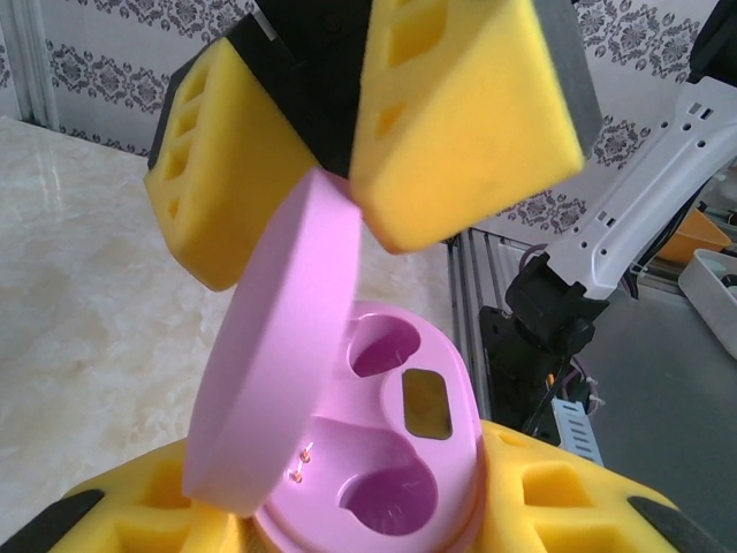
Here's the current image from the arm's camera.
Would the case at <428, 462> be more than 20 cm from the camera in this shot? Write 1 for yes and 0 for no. 0
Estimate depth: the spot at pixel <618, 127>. 65.7 cm
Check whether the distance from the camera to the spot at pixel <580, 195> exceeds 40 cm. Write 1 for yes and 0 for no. 1
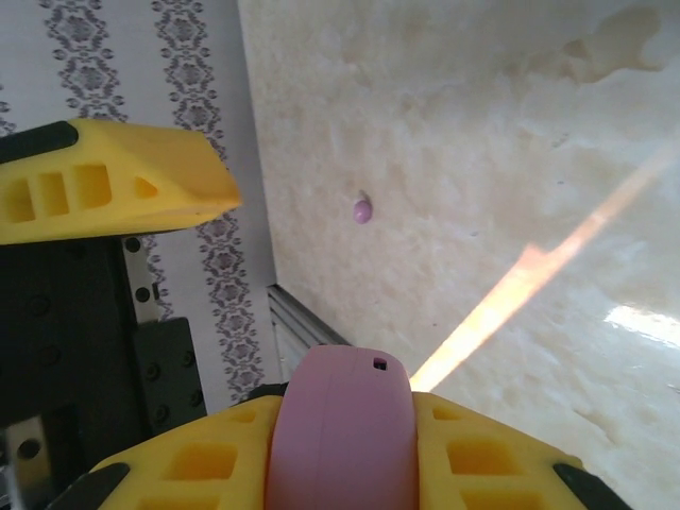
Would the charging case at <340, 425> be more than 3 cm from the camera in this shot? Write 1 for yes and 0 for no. 1
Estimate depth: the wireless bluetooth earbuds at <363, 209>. 38.6 cm
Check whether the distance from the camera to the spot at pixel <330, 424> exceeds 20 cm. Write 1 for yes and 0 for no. 0
